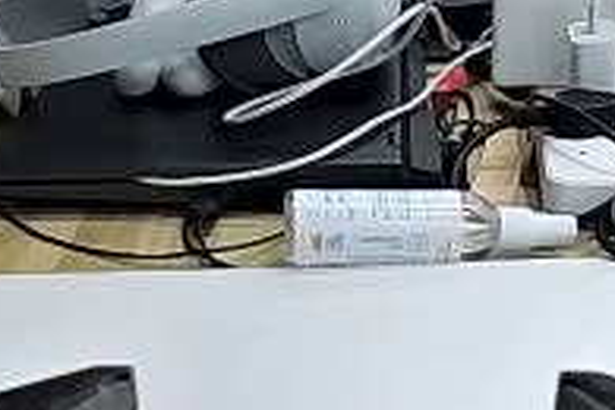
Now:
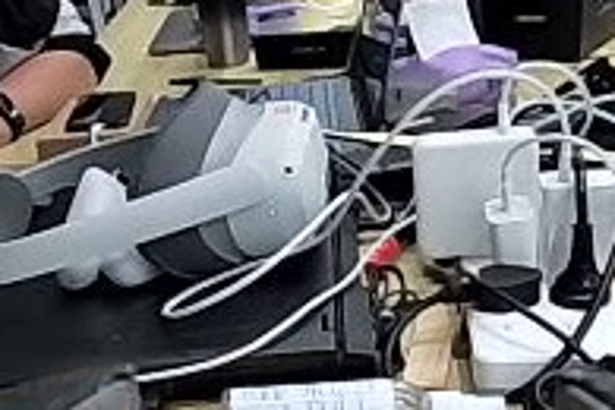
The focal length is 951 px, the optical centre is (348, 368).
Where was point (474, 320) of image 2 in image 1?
[547, 145]
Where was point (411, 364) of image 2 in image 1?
[477, 186]
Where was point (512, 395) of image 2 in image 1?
[584, 218]
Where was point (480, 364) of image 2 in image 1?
[553, 186]
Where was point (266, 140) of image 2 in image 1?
out of view
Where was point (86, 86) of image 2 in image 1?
out of view
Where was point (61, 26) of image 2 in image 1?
out of view
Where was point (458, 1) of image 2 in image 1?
out of view
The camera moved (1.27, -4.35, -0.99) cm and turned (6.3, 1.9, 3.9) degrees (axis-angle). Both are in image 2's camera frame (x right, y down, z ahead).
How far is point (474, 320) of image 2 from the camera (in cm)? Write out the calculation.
Match in image 1: (547, 145)
Lens distortion: small
Without the rotation = (547, 145) rotated by (-6.3, -1.9, -3.9) degrees = (499, 242)
Shift in y = 242 − 320 = -78 px
Pixels from centre = 242 − 368 = -126 px
Depth = (focal length × move down − pixels from centre × move ahead) ÷ shift = (951 × (-4.35) − (-126) × (-0.99)) ÷ (-78) = (-4136.85 − 124.74) ÷ (-78) = -4261.59 ÷ (-78) = 54.6 cm
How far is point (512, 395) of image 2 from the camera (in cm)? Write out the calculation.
Match in image 1: (584, 218)
Lens distortion: small
Without the rotation = (584, 218) rotated by (-6.3, -1.9, -3.9) degrees = (541, 310)
Shift in y = 310 − 395 = -85 px
Pixels from centre = 310 − 368 = -58 px
Depth = (focal length × move down − pixels from centre × move ahead) ÷ shift = (951 × (-4.35) − (-58) × (-0.99)) ÷ (-85) = (-4136.85 − 57.42) ÷ (-85) = -4194.27 ÷ (-85) = 49.3 cm
